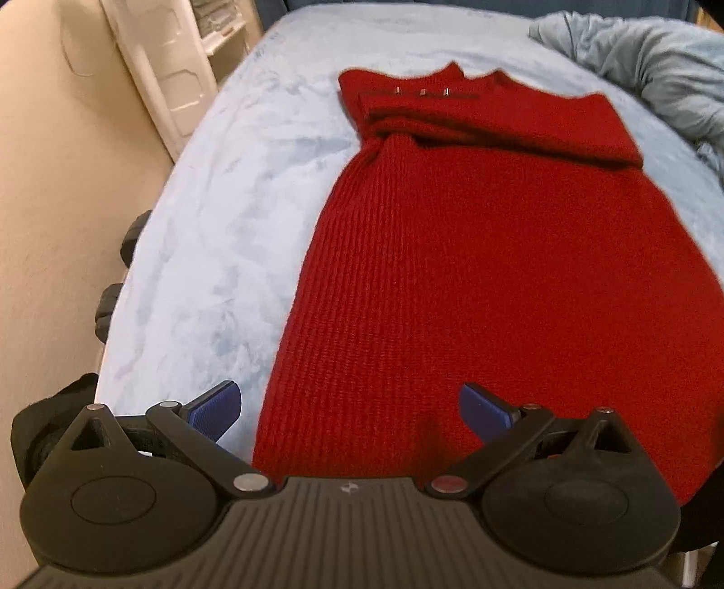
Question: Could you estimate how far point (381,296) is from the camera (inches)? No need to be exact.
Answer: 9 inches

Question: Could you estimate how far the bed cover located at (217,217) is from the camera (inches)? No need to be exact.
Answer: 12 inches

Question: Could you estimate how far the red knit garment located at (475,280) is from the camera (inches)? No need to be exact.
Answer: 9 inches

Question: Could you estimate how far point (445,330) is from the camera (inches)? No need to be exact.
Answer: 9 inches

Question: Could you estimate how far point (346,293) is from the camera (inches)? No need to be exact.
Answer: 9 inches

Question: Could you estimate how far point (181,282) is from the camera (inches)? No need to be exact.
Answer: 11 inches

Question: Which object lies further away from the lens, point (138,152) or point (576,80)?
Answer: point (138,152)

